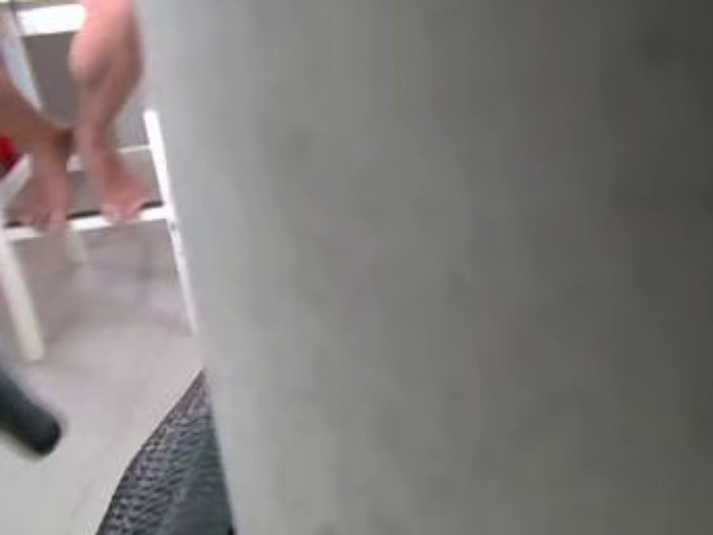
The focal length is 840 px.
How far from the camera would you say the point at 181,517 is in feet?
0.240

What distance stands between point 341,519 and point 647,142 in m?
0.035

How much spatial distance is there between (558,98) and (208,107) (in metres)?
0.023

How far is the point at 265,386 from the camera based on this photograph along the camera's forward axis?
62 mm

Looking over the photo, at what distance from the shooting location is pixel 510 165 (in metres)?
0.048

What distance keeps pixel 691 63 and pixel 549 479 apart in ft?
0.095

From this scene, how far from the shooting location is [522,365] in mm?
54

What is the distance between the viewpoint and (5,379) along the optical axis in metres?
0.291

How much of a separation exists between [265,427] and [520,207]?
0.027 metres

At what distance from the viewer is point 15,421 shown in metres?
0.286

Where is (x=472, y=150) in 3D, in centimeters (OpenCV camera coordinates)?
(0.7, -0.7, 4.9)

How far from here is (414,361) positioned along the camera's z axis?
0.056 metres

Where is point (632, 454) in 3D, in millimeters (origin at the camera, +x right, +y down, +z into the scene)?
(18, 12, 55)

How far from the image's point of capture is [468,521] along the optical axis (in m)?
0.060

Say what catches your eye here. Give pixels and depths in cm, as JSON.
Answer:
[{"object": "leg", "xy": [601, 184], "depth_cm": 4.7}]
